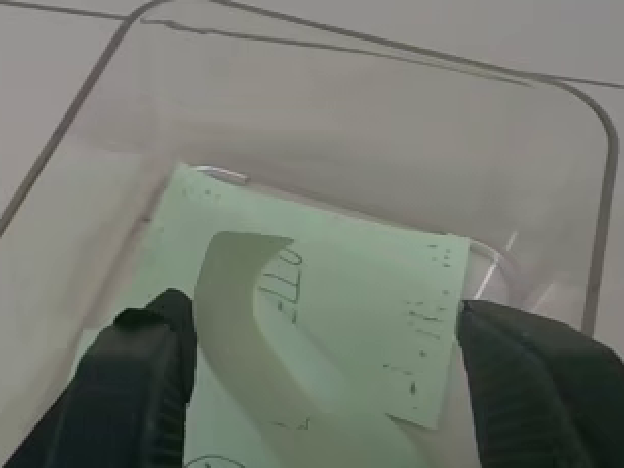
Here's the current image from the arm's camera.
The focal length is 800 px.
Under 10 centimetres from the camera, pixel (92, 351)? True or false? True.
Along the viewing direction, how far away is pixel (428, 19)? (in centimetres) The depth is 25.7 centimetres.
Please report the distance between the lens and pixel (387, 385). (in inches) 7.0 inches, roughly.
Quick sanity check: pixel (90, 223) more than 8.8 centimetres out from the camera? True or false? True.
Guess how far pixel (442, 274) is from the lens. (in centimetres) Around 19.7 centimetres.
